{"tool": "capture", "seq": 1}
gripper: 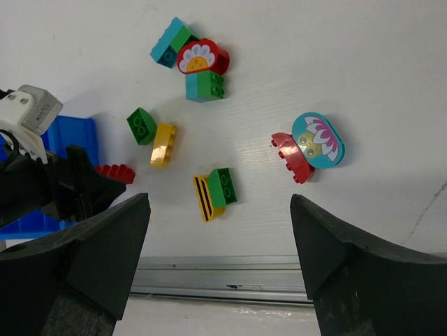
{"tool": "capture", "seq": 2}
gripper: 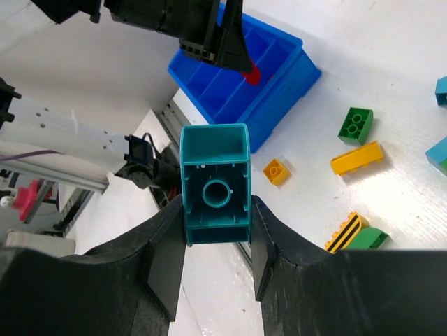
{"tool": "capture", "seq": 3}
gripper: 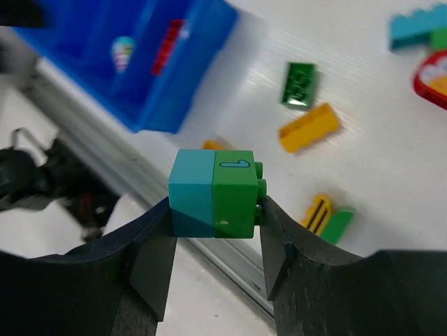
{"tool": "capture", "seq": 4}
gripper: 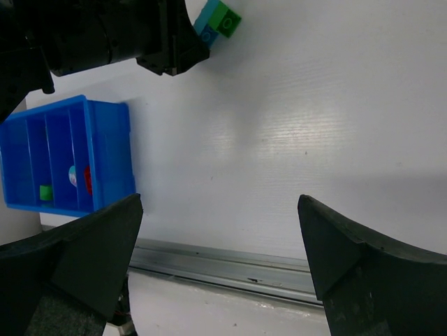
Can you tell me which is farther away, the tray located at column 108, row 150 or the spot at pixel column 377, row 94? That's the tray located at column 108, row 150.
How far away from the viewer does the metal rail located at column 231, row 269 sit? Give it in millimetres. About 422 mm from the camera.
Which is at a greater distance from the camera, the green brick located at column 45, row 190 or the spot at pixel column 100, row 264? The green brick located at column 45, row 190 is deeper.
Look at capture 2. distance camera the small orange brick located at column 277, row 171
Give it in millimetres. Approximately 445 mm.
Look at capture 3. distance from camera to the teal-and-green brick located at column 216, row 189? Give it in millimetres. 117 mm, roughly.
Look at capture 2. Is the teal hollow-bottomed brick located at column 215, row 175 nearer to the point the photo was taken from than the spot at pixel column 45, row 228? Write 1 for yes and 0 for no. 1
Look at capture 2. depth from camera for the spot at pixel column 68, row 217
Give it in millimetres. Roughly 1039 mm.
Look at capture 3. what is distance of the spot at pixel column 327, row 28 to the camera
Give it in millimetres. That's 313 mm.
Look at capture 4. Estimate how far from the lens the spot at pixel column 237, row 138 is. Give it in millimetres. It's 384 mm away.
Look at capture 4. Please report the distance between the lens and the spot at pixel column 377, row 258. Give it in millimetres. The spot at pixel column 377, row 258 sits about 70 mm away.
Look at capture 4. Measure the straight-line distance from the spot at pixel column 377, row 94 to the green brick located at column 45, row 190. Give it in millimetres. Just about 635 mm.
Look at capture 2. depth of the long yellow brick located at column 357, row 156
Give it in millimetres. Approximately 355 mm.
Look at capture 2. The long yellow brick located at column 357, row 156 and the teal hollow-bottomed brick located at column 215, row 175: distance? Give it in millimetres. About 284 mm apart.
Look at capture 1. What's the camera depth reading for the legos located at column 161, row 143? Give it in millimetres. It's roughly 383 mm from the lens.
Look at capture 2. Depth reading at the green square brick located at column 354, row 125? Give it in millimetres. Close to 381 mm.
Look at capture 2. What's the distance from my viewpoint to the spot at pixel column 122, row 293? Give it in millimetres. I'd estimate 60 mm.
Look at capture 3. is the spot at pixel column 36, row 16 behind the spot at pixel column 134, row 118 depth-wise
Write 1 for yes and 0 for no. 0
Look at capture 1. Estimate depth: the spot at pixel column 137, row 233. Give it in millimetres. I'd say 132 mm.
